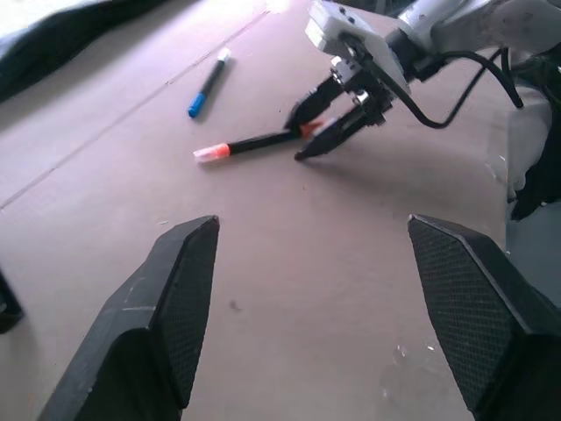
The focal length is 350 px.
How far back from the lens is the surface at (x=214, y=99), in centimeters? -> ~39.7 centimeters
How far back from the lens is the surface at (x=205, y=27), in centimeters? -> ~52.0 centimeters
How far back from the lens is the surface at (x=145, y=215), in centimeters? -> ~27.5 centimeters
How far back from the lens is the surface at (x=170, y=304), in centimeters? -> ~6.2 centimeters
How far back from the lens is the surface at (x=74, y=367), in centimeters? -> ~5.4 centimeters
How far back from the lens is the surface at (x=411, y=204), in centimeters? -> ~30.8 centimeters
